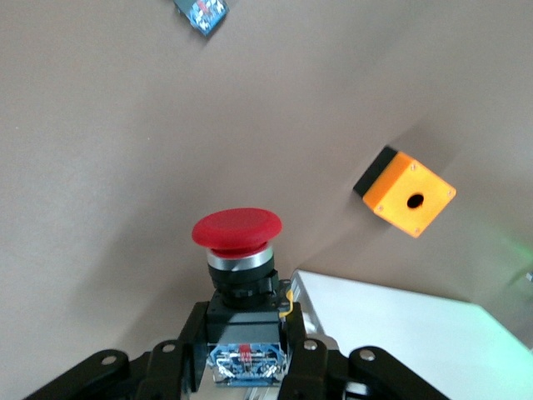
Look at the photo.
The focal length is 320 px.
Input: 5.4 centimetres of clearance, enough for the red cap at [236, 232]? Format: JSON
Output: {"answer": true}
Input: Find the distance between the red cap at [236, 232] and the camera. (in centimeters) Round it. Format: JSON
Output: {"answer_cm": 14}
